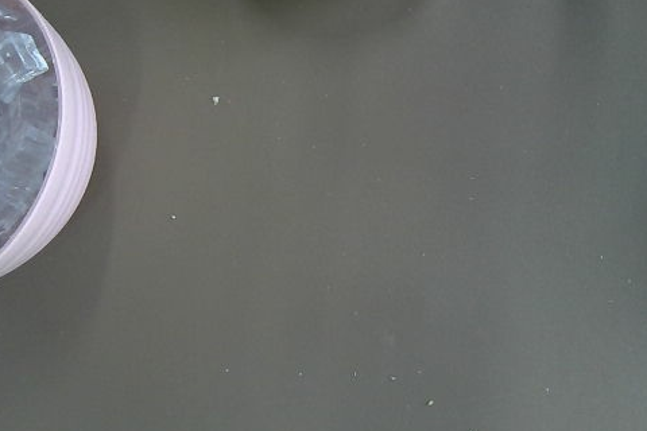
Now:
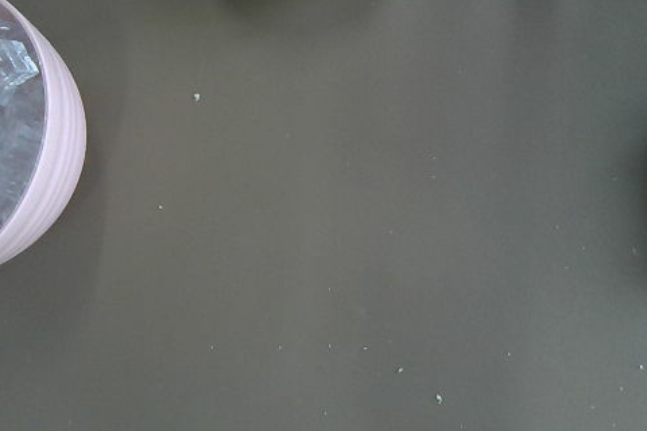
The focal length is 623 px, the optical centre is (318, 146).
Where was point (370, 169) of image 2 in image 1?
[402, 186]
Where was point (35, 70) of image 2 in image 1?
[45, 67]
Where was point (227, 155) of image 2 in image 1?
[247, 165]
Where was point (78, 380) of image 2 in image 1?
[80, 400]
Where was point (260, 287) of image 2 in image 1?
[281, 308]
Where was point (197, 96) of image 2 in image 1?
[216, 99]
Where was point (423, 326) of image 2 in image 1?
[457, 357]
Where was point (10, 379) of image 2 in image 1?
[4, 396]
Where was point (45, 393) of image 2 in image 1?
[42, 413]
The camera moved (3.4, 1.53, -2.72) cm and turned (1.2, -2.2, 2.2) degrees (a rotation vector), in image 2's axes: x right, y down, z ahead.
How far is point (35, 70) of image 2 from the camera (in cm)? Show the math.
Same point in image 1: (45, 67)
Lens distortion: small
With the camera's turn undone = (45, 67) rotated by (-1.2, 2.2, -2.2) degrees = (71, 91)
Disparity in x = 71 − 35 = 36 px
Pixels from centre = 71 − 318 = -247 px
Depth = (focal length × move right − pixels from centre × move ahead) ÷ disparity = (623 × 3.4 − (-247) × (-2.72)) ÷ 36 = (2118.2 − 671.84) ÷ 36 = 1446.36 ÷ 36 = 40.2 cm
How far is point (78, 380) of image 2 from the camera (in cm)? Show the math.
Same point in image 1: (80, 400)
Lens distortion: small
With the camera's turn undone = (80, 400) rotated by (-1.2, 2.2, -2.2) degrees = (115, 420)
Disparity in y = 420 − 380 = 40 px
Pixels from centre = 420 − 146 = 274 px
Depth = (focal length × move down − pixels from centre × move ahead) ÷ disparity = (623 × 1.53 − 274 × (-2.72)) ÷ 40 = (953.19 − (-745.28)) ÷ 40 = 1698.47 ÷ 40 = 42.5 cm
